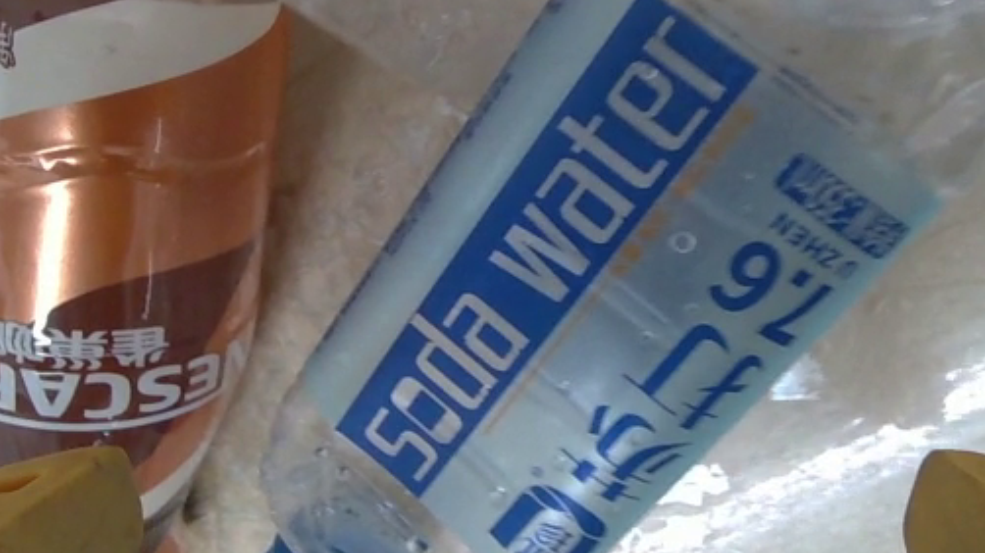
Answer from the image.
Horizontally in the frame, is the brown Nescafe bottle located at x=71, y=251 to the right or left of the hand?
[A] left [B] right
A

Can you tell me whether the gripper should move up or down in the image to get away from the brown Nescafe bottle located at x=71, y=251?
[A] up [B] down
B

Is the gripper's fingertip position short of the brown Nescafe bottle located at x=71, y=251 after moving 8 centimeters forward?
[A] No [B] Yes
A

